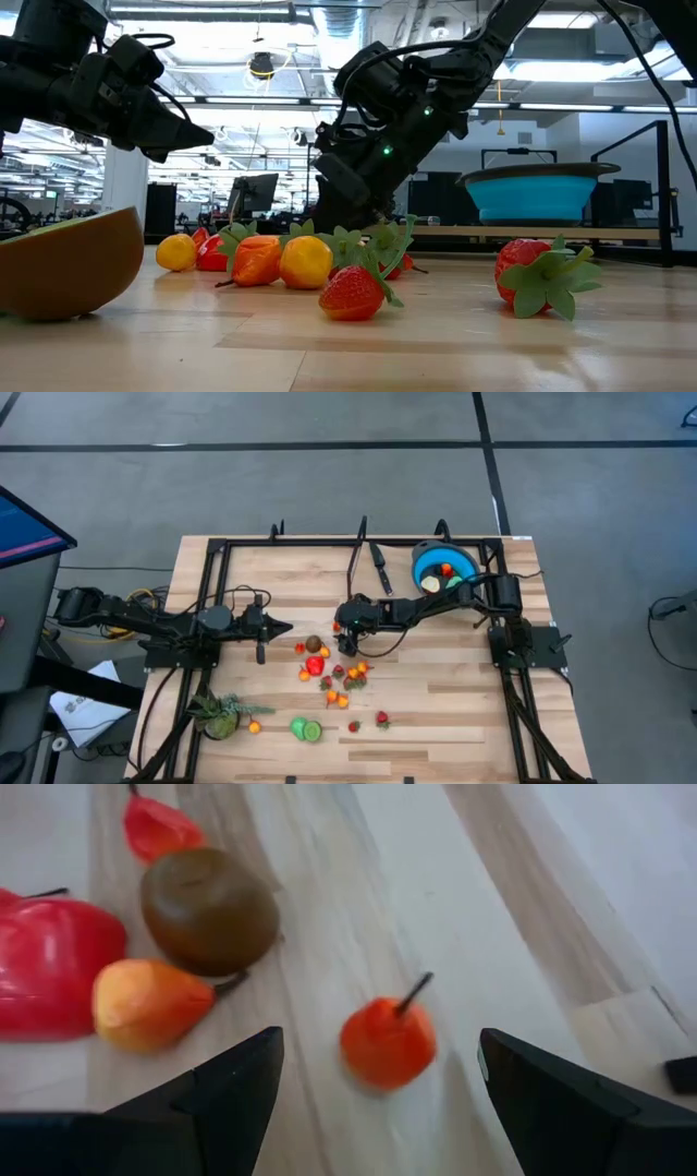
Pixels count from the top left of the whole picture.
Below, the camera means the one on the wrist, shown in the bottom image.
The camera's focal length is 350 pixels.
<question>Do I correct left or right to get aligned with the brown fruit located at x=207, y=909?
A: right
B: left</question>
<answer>B: left</answer>
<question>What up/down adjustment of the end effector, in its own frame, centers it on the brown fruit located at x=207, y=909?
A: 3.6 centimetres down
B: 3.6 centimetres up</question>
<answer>B: 3.6 centimetres up</answer>
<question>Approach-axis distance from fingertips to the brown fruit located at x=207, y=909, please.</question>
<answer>2.7 centimetres</answer>
